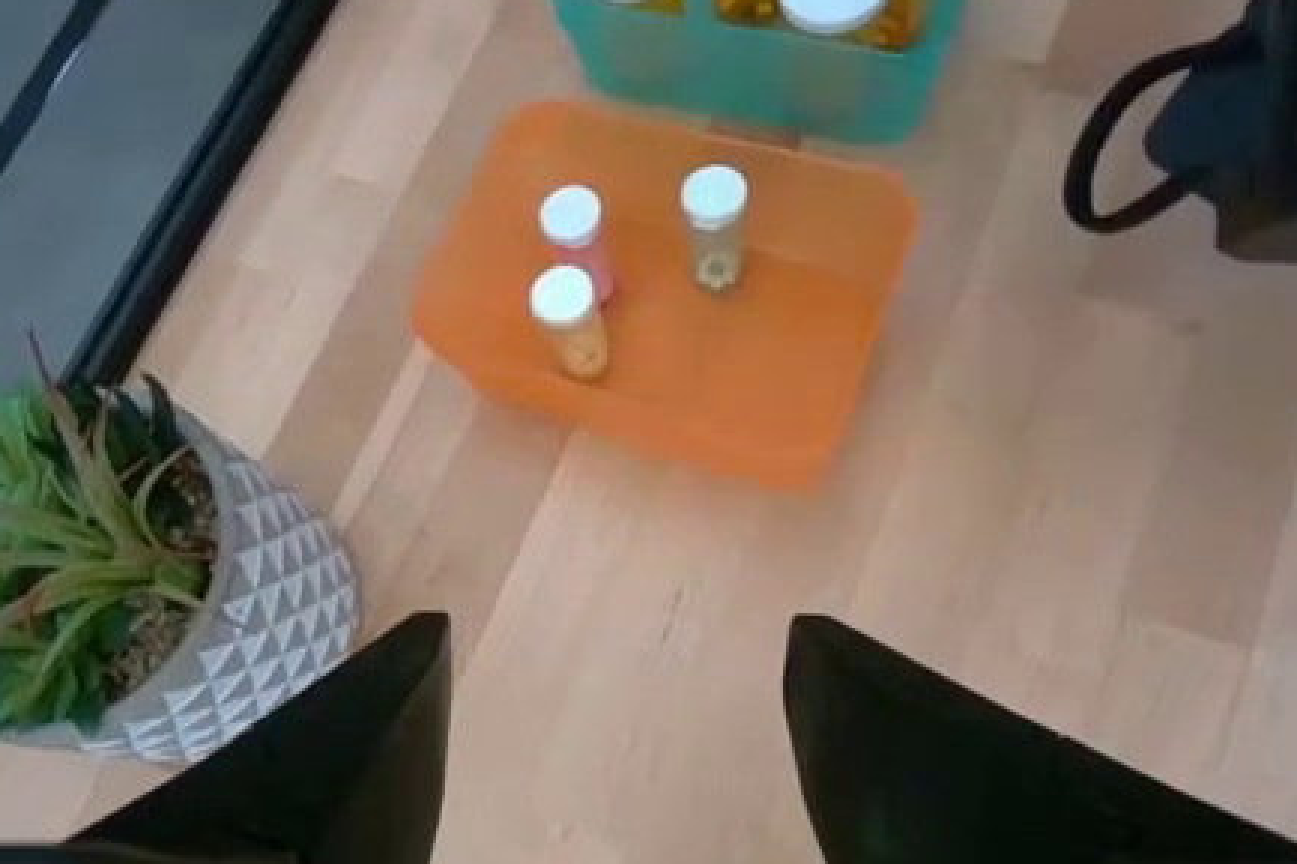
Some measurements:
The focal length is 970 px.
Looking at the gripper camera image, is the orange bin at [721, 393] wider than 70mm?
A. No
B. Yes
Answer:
B
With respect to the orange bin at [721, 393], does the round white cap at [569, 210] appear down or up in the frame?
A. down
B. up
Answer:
B
